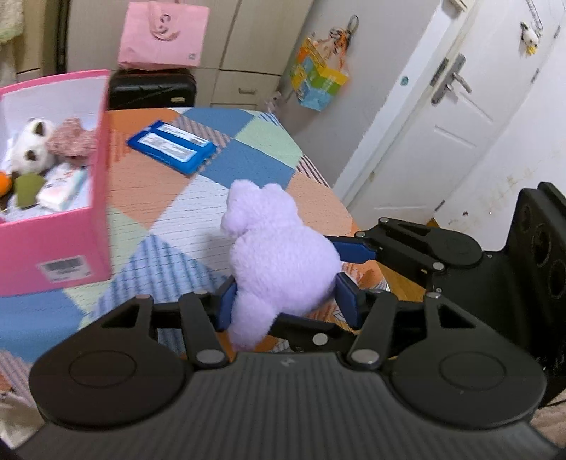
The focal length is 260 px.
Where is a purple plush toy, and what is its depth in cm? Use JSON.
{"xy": [279, 258], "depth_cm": 14.2}
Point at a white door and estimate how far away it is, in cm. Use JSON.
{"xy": [442, 117], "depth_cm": 86.3}
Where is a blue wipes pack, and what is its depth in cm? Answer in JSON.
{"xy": [172, 145], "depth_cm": 35.9}
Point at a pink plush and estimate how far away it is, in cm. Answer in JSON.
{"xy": [71, 138], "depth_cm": 23.0}
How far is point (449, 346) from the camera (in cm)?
5.6
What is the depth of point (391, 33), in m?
0.680
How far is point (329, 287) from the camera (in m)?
0.146
